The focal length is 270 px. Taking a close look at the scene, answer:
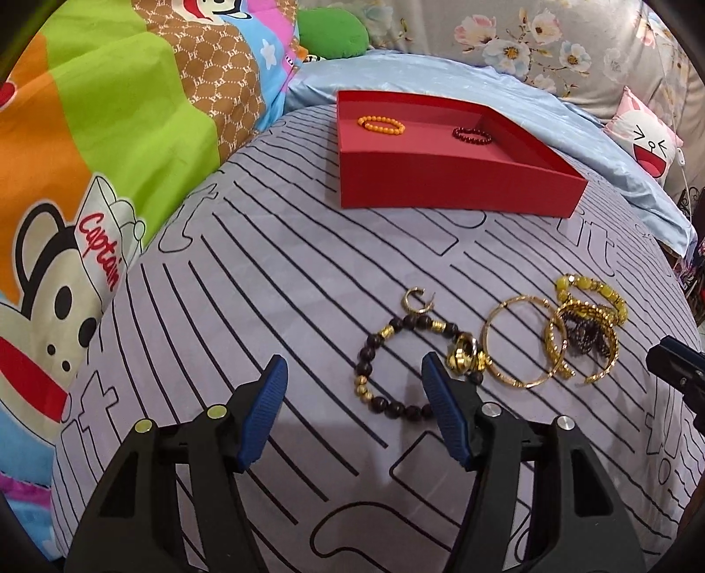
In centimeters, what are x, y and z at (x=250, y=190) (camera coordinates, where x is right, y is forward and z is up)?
(-9.4, 22.5, 8.8)

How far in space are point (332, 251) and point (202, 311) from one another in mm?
93

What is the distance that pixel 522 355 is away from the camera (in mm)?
133

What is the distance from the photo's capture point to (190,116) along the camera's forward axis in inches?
8.66

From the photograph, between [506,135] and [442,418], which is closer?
[442,418]

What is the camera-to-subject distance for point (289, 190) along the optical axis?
22.3 cm

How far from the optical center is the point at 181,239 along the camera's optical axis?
18.6cm

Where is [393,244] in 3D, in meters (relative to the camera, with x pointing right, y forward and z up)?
(0.028, 0.182, 0.029)

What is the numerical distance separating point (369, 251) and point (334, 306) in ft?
0.159

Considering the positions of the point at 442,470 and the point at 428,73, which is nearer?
the point at 442,470

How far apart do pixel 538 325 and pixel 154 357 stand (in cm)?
24.0

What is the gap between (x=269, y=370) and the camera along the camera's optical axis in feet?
0.326

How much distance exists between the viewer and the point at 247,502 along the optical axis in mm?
87

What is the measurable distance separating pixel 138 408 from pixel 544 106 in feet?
3.769

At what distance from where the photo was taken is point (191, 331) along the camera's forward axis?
0.140 m

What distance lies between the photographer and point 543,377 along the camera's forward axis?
4.85 inches

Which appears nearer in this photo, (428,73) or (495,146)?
(495,146)
